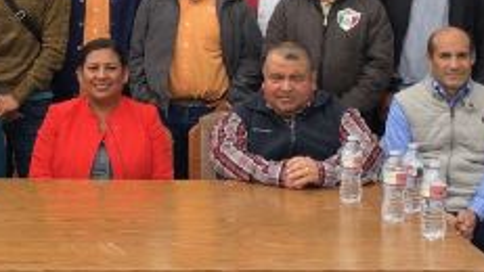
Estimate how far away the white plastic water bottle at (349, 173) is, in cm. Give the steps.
Opposite edges: (352, 135), (350, 204)
Actual span: about 25.8 cm
Span in pixels = sqrt((352 - 350)^2 + (204 - 135)^2) = 69 px
Focal length: about 1050 px
Distance from the camera = focal length * actual span / span in pixels = 1050 * 25.8 / 69 = 392.6 cm
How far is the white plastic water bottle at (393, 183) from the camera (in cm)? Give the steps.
Opposite edges: (394, 153), (393, 223)
Actual span: about 24.2 cm
Span in pixels = sqrt((394 - 393)^2 + (223 - 153)^2) = 70 px
Distance from the camera = focal length * actual span / span in pixels = 1050 * 24.2 / 70 = 363.0 cm
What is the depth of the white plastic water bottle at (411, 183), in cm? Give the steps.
Opposite edges: (412, 142), (413, 215)
Actual span: about 26.2 cm
Span in pixels = sqrt((413 - 412)^2 + (215 - 142)^2) = 73 px
Distance from the camera = focal length * actual span / span in pixels = 1050 * 26.2 / 73 = 376.8 cm
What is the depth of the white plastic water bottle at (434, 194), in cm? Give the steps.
Opposite edges: (432, 158), (433, 240)
Actual span: about 26.9 cm
Span in pixels = sqrt((433 - 432)^2 + (240 - 158)^2) = 82 px
Distance from the camera = focal length * actual span / span in pixels = 1050 * 26.9 / 82 = 344.5 cm
